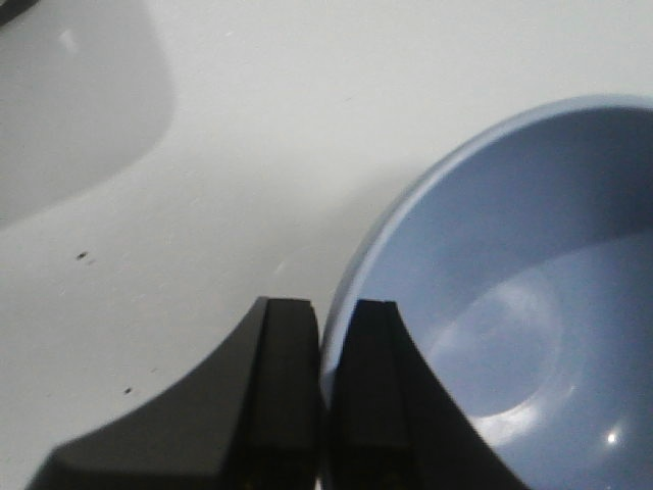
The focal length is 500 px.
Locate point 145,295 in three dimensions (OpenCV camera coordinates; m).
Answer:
(-0.099, 0.040, 0.273)

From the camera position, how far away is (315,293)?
28.9 centimetres

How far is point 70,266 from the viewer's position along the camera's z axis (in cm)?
26.9

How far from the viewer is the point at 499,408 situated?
16.7cm

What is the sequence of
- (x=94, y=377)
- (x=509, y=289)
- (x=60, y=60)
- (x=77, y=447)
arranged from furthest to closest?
(x=60, y=60) > (x=94, y=377) > (x=509, y=289) > (x=77, y=447)

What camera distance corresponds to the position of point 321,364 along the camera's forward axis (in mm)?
96

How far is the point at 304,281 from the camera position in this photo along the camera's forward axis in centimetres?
28.9

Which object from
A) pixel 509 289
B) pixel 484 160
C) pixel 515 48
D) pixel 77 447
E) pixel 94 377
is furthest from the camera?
pixel 515 48

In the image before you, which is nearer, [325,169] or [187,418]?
[187,418]

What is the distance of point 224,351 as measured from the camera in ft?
0.297

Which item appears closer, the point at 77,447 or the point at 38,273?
the point at 77,447

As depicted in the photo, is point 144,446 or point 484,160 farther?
point 484,160

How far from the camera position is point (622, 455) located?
16.3 centimetres

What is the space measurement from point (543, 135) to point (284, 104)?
19.8cm

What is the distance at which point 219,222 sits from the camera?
286 mm

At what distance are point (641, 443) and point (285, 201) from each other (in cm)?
20.0

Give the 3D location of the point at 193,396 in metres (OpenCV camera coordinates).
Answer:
(-0.020, 0.026, 0.077)

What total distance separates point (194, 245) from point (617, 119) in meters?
0.218

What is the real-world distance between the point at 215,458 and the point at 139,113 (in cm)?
26.0

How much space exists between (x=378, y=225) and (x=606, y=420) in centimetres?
11.0

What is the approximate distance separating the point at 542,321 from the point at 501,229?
0.129ft

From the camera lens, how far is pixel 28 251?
267mm

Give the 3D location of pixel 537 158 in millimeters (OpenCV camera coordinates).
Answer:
(56, -17, 133)
